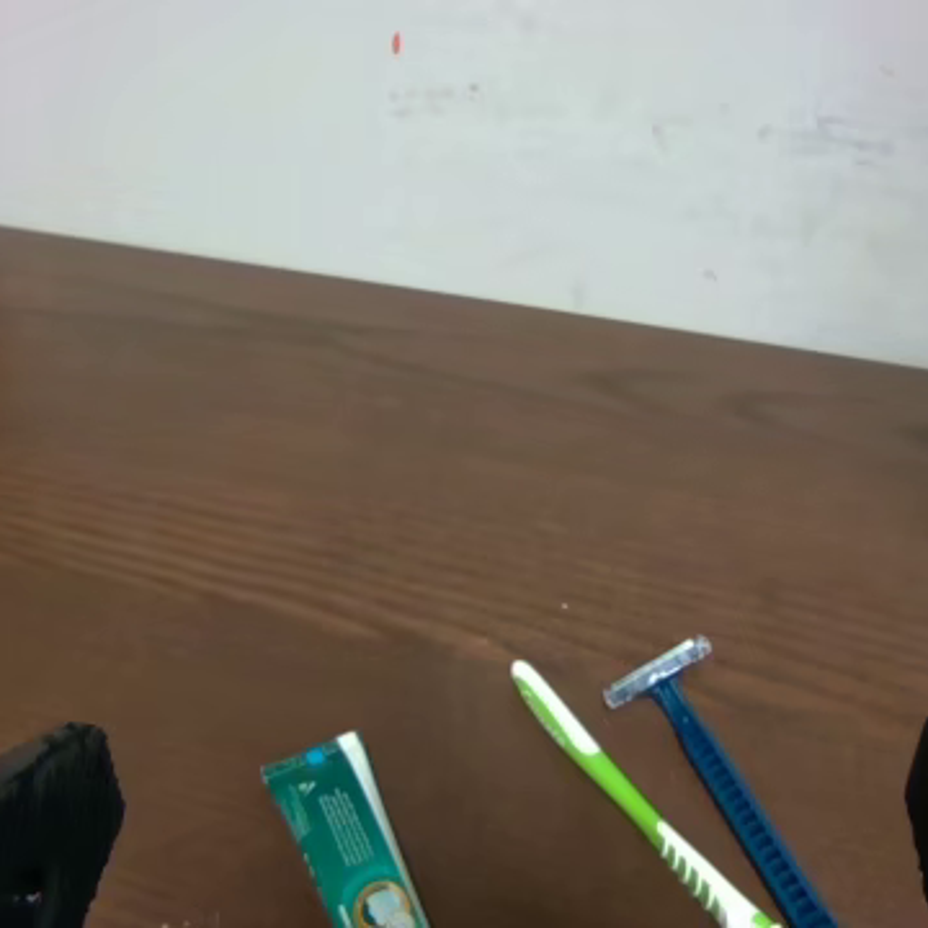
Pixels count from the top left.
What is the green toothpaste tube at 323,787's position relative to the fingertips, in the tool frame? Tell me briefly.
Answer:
2.1 inches left, 5.3 inches down and 4.8 inches forward to reach the green toothpaste tube at 323,787.
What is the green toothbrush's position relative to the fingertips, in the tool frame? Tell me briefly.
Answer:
2.6 inches right, 5.8 inches down and 3.7 inches forward to reach the green toothbrush.
